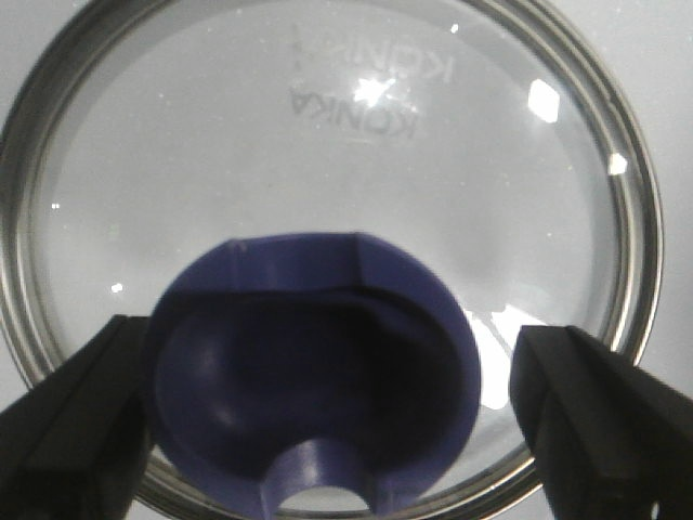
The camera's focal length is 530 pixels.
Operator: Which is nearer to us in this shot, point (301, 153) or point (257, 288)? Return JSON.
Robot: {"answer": "point (257, 288)"}
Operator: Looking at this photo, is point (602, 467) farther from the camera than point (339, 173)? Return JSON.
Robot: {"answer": false}
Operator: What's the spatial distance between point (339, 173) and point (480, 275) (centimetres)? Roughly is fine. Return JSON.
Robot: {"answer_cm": 5}
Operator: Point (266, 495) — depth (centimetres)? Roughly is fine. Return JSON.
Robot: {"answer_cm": 10}
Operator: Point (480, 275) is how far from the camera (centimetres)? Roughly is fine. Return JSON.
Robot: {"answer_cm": 15}
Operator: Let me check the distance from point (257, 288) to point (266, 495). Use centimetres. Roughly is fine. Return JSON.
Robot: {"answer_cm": 4}
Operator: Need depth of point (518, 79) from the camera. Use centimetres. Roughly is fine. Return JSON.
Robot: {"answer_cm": 14}
